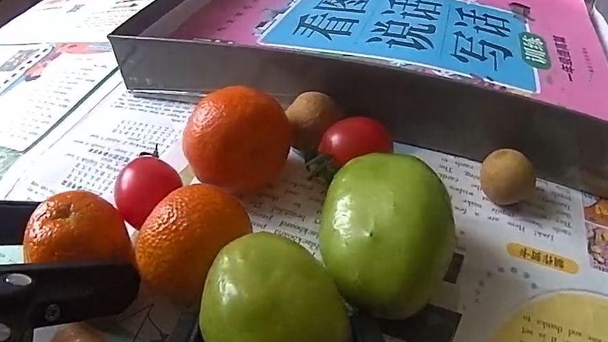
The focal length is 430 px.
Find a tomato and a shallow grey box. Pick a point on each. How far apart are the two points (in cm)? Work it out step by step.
Tomato: at (353, 137), depth: about 15.6 cm
Shallow grey box: at (450, 115), depth: about 16.5 cm
Gap in the image plane: about 4.6 cm
Depth gap = 16.5 - 15.6 = 0.9 cm
Distance = sqrt(gap in the image plane^2 + depth gap^2) = sqrt(4.6^2 + 0.9^2) = 4.7 cm
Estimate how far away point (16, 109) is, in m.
0.252
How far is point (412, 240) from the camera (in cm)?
11.2
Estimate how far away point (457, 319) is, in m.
0.130
